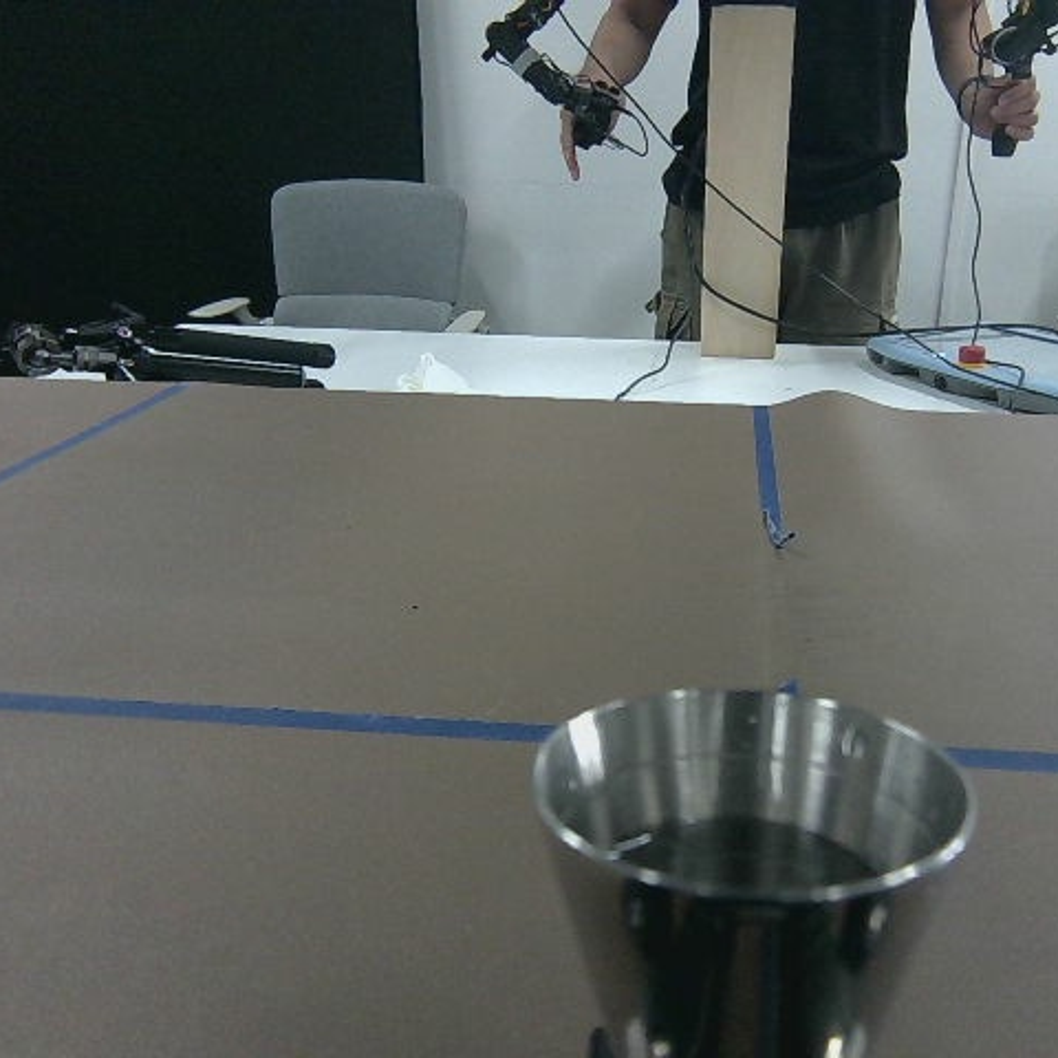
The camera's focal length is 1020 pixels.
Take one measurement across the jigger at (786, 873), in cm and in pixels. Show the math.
Actual span ≈ 6.9 cm
Opposite edges: (558, 873), (935, 873)
Span in the image = 935 - 558 = 377 px
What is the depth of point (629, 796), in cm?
22.7
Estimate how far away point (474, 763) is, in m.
0.314
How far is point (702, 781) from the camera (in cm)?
23.3
